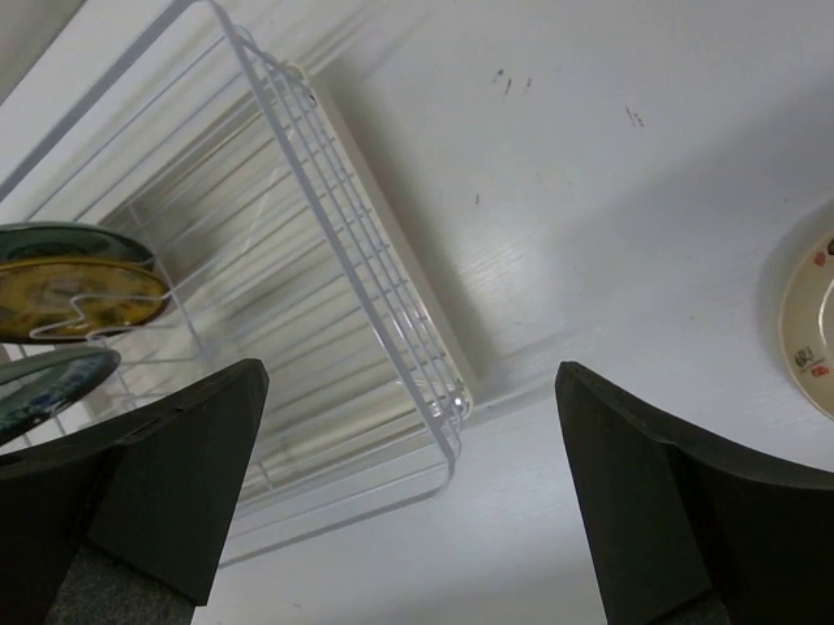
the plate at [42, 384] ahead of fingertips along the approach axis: 9.2 centimetres.
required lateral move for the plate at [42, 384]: Left.
